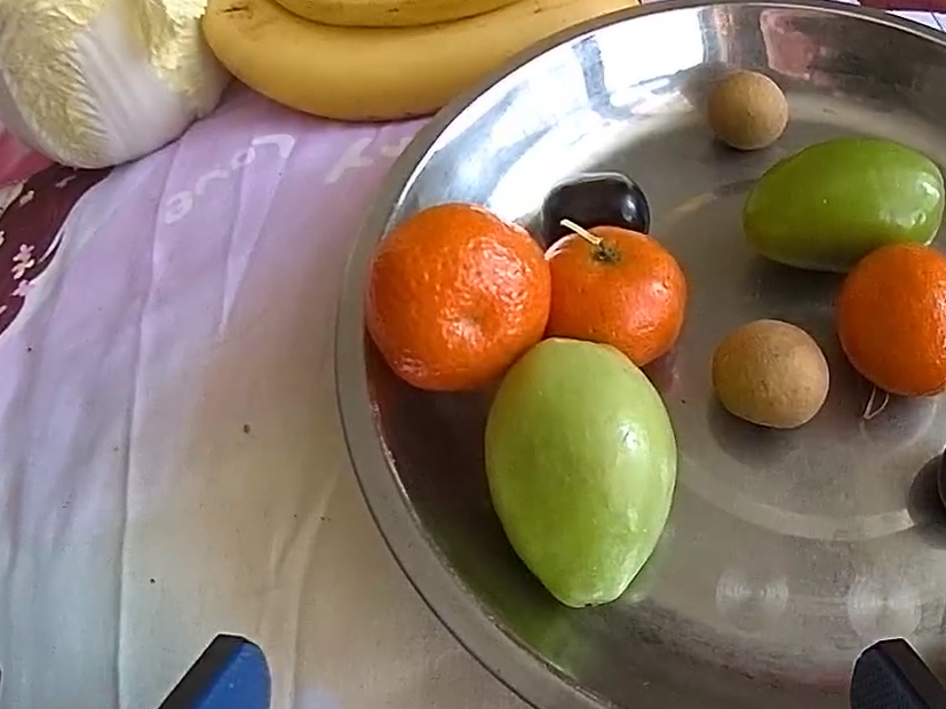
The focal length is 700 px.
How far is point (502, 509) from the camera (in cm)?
14.1
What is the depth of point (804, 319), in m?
0.179
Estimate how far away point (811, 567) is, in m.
0.151
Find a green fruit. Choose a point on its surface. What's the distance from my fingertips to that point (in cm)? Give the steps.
Where the fingertips would meet: pixel (560, 630), depth ≈ 12.9 cm
Green fruit: pixel (575, 431), depth ≈ 13.5 cm
Ahead = object depth - fingertip depth = 13.5 - 12.9 = 0.6 cm
Right of the fingertips ≈ 0.3 cm
Down from the fingertips ≈ -3.7 cm
Total distance = sqrt(ahead^2 + right^2 + down^2) = sqrt(0.6^2 + 0.3^2 + (-3.7)^2) = 3.8 cm
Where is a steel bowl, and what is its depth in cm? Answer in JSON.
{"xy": [804, 546], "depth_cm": 15.3}
